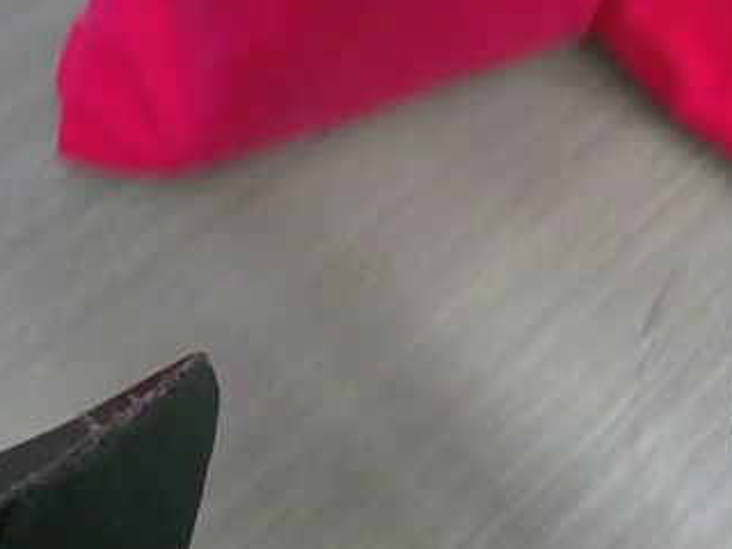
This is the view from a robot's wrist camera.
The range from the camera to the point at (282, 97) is 29.7 cm.
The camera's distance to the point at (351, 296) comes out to 32.8 cm.
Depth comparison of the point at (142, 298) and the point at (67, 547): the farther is the point at (142, 298).
